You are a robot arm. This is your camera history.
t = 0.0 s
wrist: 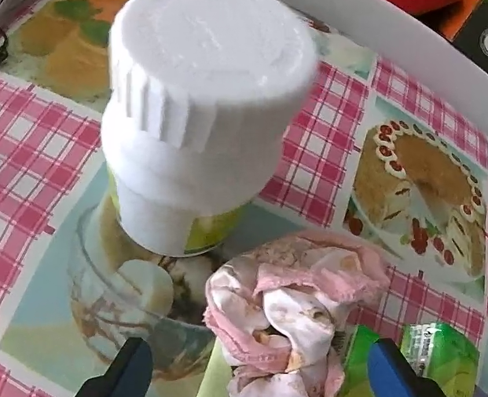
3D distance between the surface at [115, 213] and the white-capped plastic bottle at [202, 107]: 10.1 centimeters
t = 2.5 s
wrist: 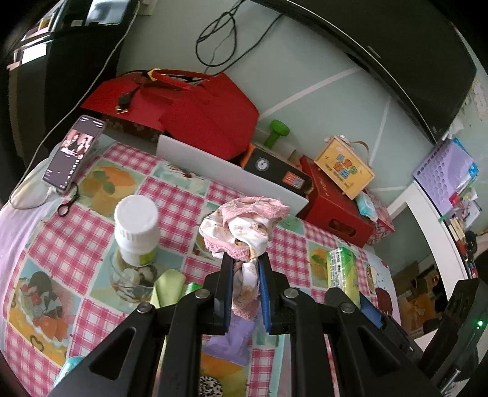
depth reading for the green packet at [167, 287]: 23.0 centimeters
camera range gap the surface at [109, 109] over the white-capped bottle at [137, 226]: 18.2 centimeters
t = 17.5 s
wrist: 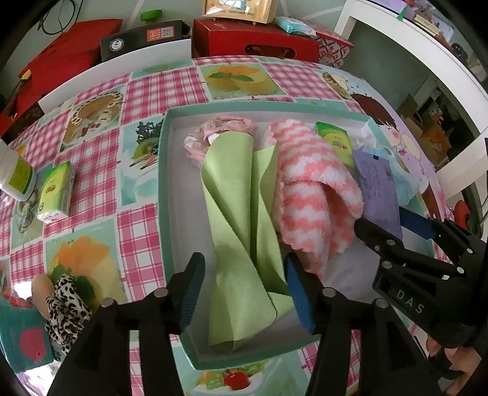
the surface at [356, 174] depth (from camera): 16.6 centimeters
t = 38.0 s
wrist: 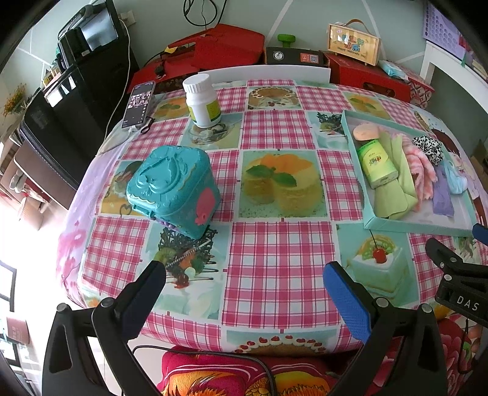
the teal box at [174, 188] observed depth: 15.7 centimeters
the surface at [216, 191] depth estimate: 22.4 centimeters
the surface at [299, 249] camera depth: 20.0 centimeters
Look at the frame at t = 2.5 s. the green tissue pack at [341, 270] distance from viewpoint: 14.8 centimeters
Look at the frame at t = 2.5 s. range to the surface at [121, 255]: 22.4 centimeters
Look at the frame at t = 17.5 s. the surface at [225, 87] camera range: 23.2 centimeters
